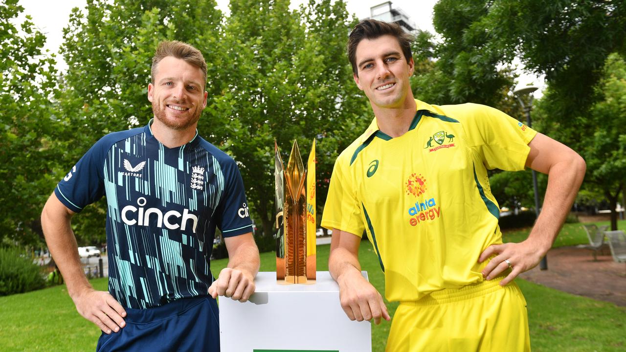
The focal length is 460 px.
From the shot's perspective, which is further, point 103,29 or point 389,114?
point 103,29

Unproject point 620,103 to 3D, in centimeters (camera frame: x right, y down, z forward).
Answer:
(977, -231, 1455)

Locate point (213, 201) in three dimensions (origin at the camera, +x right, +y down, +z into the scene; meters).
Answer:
(-0.54, 0.14, 2.48)

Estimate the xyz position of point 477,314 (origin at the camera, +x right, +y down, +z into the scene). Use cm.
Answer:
(75, 63, 208)

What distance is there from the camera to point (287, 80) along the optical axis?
13.9m

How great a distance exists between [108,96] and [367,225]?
10316mm

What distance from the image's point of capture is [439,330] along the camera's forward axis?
2.11 metres

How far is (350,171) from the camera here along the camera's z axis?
7.77 feet

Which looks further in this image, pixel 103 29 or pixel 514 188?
pixel 514 188

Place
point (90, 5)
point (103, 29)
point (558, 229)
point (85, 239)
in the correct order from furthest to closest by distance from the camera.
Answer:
1. point (85, 239)
2. point (90, 5)
3. point (103, 29)
4. point (558, 229)

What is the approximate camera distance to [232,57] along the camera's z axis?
13.3 m

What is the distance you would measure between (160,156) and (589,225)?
18527 mm

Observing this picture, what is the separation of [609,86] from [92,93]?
14938 mm

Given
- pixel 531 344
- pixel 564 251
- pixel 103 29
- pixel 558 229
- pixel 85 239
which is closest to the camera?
pixel 558 229

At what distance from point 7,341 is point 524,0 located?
29.2ft

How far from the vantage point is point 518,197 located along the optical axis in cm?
2819

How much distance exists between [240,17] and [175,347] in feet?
55.9

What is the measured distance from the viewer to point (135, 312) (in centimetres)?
229

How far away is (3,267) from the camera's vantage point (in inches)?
514

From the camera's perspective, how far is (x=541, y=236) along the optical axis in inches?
80.1

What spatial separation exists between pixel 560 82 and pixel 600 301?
6.69m

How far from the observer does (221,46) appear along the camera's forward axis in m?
12.7

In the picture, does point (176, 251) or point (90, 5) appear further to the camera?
point (90, 5)
